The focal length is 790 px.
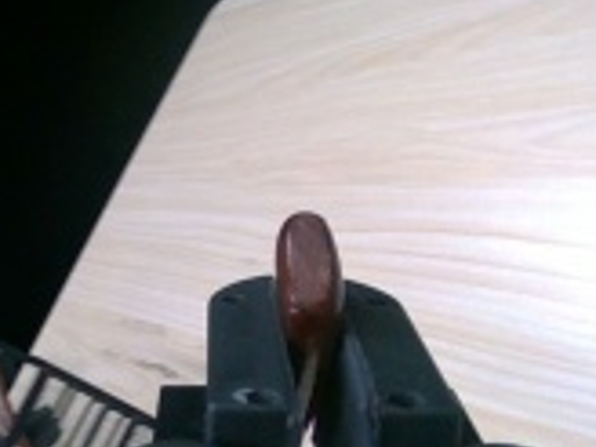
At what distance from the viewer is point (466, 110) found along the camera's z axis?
427 mm

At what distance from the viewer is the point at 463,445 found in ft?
0.25

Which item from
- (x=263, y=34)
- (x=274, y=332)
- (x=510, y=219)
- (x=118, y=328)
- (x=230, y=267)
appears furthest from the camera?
(x=263, y=34)

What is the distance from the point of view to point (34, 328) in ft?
4.04

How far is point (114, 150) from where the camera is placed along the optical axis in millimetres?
1321

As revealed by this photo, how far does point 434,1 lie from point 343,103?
0.263 ft

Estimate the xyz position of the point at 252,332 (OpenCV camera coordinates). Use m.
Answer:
(-0.005, 0.013, 0.092)

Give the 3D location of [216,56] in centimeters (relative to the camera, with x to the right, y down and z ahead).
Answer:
(-7.0, -14.0, 67.5)

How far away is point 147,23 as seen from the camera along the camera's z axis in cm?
135.4

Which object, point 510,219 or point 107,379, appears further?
point 107,379

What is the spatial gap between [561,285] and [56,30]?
108.2 centimetres

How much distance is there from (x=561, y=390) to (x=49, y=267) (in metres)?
1.06

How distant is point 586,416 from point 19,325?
3.507 feet

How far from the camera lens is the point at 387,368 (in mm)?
83

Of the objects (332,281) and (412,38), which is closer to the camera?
(332,281)

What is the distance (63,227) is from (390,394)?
1.24 m

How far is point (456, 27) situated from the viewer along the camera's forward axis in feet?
1.55

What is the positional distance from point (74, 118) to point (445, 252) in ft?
3.29

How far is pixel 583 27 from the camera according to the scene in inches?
15.85

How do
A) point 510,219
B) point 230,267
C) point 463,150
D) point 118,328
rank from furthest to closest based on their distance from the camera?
point 118,328
point 230,267
point 463,150
point 510,219

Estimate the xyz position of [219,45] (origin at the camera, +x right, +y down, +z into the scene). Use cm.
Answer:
(-6.7, -15.0, 67.9)

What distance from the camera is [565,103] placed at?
0.38 metres

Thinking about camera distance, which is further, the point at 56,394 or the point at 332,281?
the point at 56,394
